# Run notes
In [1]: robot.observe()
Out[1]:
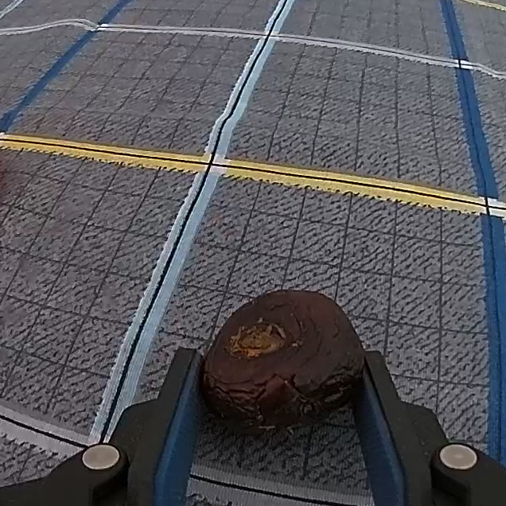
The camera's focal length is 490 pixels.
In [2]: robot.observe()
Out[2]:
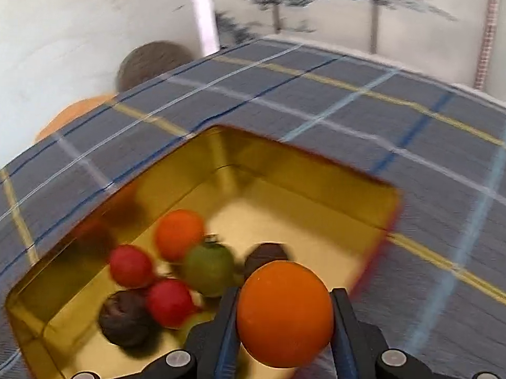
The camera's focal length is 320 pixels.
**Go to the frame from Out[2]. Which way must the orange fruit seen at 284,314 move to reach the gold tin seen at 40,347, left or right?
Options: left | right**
left

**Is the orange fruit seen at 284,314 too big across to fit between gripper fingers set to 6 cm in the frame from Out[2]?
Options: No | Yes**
No

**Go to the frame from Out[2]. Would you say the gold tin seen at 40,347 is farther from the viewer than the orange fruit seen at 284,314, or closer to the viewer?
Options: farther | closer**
farther

